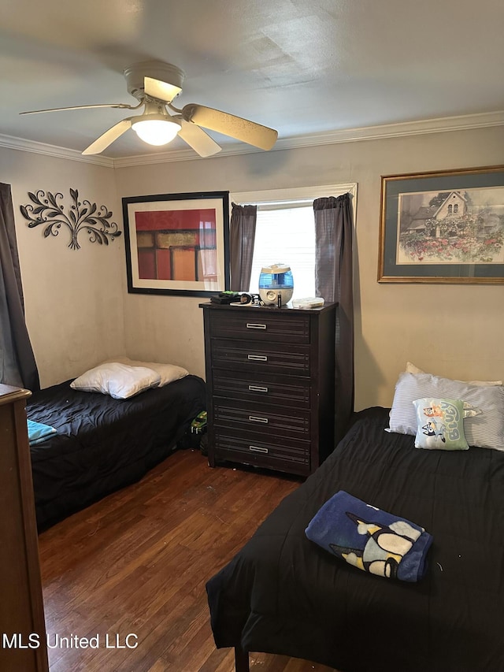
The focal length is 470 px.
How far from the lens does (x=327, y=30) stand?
1.67m

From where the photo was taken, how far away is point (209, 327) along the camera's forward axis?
130 inches

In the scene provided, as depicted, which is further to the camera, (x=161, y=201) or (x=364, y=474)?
(x=161, y=201)

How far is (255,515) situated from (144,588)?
2.65 feet

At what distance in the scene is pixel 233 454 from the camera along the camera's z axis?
3367mm

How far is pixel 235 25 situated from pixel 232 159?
202cm

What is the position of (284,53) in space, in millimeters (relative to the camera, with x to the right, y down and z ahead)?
(130, -1125, 1858)

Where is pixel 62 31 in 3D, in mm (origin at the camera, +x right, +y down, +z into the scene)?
(-672, -1081, 1652)

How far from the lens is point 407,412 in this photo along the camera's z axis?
282cm

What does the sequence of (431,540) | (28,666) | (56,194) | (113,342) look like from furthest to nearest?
1. (113,342)
2. (56,194)
3. (431,540)
4. (28,666)

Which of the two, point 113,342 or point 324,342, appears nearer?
point 324,342

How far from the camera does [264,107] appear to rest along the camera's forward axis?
2584mm

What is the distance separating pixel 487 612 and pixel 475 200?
2338mm

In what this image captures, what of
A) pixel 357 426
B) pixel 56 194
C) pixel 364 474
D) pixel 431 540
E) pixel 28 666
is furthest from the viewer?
pixel 56 194

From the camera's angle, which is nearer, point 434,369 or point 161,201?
point 434,369

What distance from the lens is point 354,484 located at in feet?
7.25

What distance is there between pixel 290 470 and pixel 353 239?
65.5 inches

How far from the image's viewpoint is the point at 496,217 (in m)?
2.87

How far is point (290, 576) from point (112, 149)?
3.32 metres

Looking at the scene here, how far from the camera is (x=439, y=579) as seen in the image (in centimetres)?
159

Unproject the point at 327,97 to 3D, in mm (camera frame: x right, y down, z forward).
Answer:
(395, -1239, 2418)

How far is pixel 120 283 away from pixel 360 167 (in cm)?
235

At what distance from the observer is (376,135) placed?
3.09m
